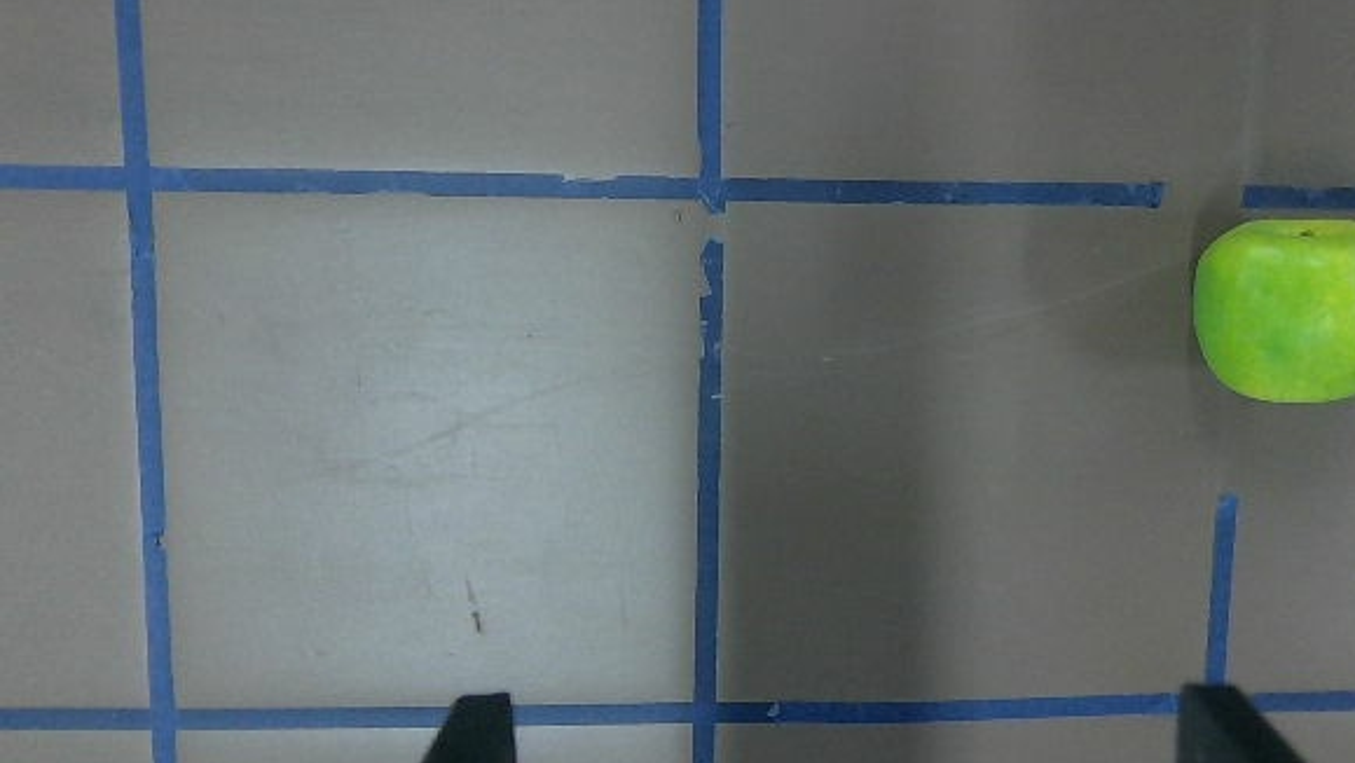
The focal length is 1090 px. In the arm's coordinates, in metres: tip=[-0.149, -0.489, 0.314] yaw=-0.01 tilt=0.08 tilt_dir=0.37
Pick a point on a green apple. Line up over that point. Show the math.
Green apple: pixel (1297, 305)
Going straight down, the gripper lands at: (736, 393)
Offset right in the picture: about 0.213 m
Offset up in the picture: about 0.038 m
Picture right, in the arm's axes = (cos(yaw), sin(yaw)) = (cos(-0.01), sin(-0.01)) = (1.000, -0.010)
Picture up, in the arm's axes = (-sin(yaw), cos(yaw)) = (0.010, 1.000)
Move = offset right * picture right + offset up * picture up = 0.213 * (1.000, -0.010) + 0.038 * (0.010, 1.000) = (0.213, 0.036) m
Goal = tip + move = (-0.149, -0.489) + (0.213, 0.036) = (0.064, -0.453) m
Distance to move = sqrt(0.213^2 + 0.036^2) = 0.216 m
Lined up before the move (within 0.02 m)? 0.216 >= 0.02, so no
